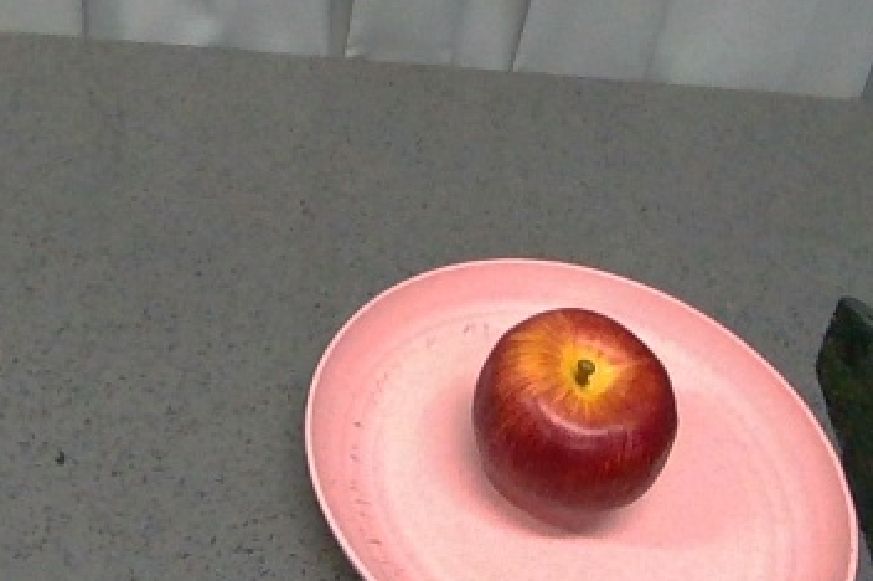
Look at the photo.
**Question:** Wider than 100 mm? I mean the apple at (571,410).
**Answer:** Nope

